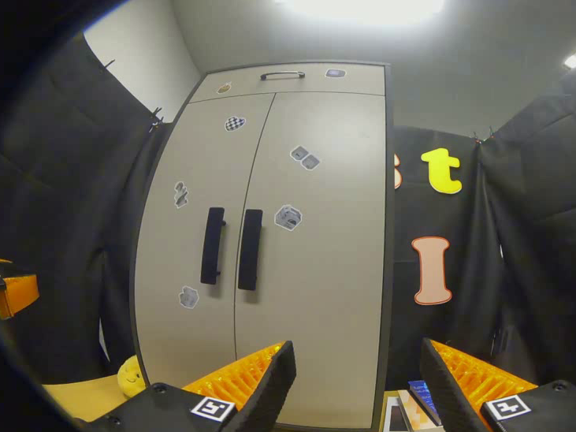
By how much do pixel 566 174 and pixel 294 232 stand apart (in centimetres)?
89.0

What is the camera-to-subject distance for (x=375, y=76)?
0.518 metres

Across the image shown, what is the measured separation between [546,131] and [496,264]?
669mm

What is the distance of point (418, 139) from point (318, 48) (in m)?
1.363

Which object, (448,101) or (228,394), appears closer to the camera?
(228,394)

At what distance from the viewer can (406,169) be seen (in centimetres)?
107.4

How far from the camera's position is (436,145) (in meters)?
1.058

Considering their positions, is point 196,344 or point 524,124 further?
point 524,124

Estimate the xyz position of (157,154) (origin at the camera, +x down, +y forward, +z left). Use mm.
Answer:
(-175, 554, 333)

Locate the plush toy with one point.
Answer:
[130,375]

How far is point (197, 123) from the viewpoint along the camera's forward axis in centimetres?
55.9

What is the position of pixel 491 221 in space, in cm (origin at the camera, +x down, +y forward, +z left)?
(0.5, 81.4, -84.5)

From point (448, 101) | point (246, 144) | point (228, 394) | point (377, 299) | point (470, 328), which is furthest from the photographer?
point (448, 101)

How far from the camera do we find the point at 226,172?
49.5 cm

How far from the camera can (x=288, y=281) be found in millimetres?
406

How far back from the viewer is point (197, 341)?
0.410 metres

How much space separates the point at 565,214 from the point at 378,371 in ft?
2.620

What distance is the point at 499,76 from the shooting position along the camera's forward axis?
1170 mm
